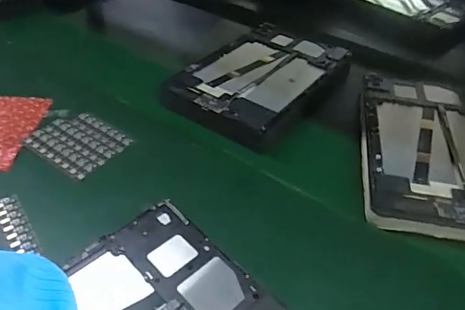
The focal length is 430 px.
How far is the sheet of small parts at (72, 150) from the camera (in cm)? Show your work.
Opposite edges: (24, 145), (132, 140)
Physical span ≈ 11.7 cm
Span in the image = √((132 - 24)² + (145 - 140)²) = 108 px
Distance = focal length × physical span / span in the image = 430 × 11.7 / 108 = 46.6 cm
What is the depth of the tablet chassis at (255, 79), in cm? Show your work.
Opposite edges: (160, 99), (350, 55)
Physical span ≈ 25.9 cm
Span in the image = √((350 - 160)² + (99 - 55)²) = 195 px
Distance = focal length × physical span / span in the image = 430 × 25.9 / 195 = 57.1 cm
